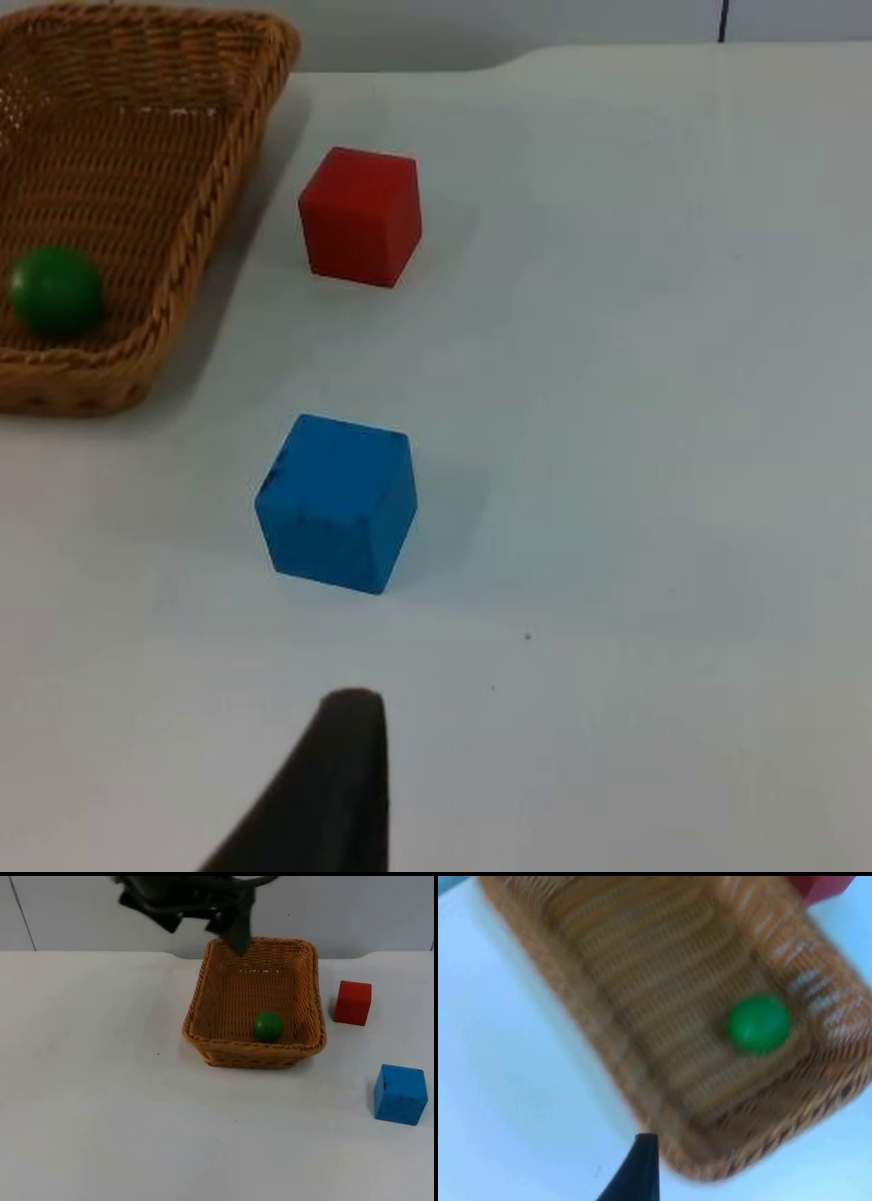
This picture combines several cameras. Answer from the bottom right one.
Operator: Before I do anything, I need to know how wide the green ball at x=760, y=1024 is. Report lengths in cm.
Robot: About 5.2 cm across.
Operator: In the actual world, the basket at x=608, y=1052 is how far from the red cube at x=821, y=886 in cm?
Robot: Straight line: 22.5 cm.
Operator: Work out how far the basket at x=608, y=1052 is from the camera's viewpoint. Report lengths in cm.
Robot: The depth is 27.4 cm.
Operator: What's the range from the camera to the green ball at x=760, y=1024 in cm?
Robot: Depth: 32.7 cm.
